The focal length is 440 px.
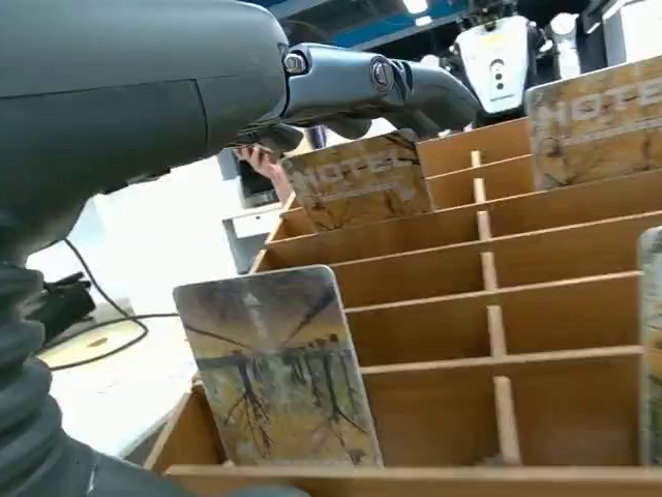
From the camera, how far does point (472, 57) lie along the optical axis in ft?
5.120

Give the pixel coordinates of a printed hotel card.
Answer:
(277, 368)

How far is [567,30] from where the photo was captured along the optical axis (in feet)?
4.779

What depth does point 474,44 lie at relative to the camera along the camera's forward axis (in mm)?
1545

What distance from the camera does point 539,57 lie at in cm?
156.2
